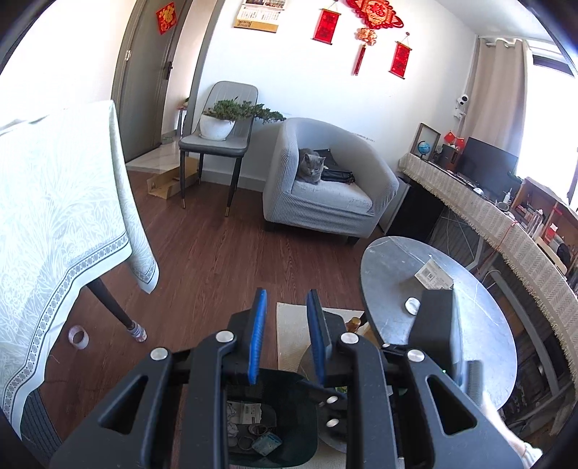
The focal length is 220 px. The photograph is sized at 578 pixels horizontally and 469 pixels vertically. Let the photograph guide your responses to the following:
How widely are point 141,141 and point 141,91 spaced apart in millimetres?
573

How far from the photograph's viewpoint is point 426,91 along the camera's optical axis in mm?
1247

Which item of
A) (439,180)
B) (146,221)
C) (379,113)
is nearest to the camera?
(146,221)

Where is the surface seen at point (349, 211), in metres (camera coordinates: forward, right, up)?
(1.186, 0.347, 0.152)

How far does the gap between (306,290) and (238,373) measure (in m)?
0.97

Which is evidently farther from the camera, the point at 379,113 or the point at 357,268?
the point at 379,113

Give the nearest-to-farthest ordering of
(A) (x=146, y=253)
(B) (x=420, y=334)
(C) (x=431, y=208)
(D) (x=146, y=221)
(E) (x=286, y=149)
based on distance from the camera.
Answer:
1. (B) (x=420, y=334)
2. (A) (x=146, y=253)
3. (E) (x=286, y=149)
4. (D) (x=146, y=221)
5. (C) (x=431, y=208)

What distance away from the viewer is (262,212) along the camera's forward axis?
1.49 m

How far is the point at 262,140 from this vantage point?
1.52 meters

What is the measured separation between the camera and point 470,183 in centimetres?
118.4

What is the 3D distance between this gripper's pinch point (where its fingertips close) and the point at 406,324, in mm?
256

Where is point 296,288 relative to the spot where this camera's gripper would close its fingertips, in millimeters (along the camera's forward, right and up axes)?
(878, 44, -192)

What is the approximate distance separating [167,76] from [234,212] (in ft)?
6.47

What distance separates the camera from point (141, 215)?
1.13 meters

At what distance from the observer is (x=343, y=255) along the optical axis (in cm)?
132.5

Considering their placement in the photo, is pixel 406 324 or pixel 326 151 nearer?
pixel 406 324

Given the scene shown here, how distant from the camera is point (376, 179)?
119.4cm

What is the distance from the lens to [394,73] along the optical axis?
3.927ft

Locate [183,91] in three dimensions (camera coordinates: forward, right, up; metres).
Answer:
(2.173, -1.341, 1.914)

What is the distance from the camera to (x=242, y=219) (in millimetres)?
1365

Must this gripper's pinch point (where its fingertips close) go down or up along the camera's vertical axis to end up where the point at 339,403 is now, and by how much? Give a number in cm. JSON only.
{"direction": "down", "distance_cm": 10.1}

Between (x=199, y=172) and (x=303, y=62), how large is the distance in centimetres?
113.4

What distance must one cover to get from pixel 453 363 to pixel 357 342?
2.87 inches

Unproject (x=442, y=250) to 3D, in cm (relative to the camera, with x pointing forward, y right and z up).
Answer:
(154.2, 131.3, -9.4)

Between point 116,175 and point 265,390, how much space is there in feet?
1.95

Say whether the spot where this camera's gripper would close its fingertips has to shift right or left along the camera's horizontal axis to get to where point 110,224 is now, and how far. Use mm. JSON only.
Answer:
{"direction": "left", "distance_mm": 297}

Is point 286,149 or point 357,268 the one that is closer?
point 286,149
